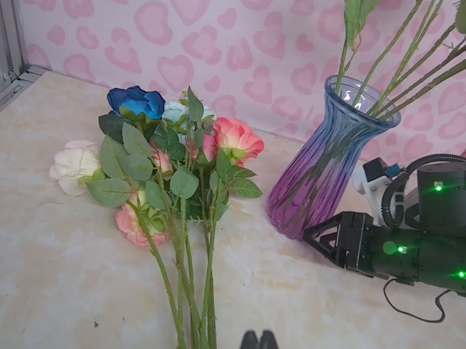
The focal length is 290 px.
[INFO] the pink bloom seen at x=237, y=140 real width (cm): 8.2
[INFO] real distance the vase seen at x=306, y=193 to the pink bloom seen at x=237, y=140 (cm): 13.6
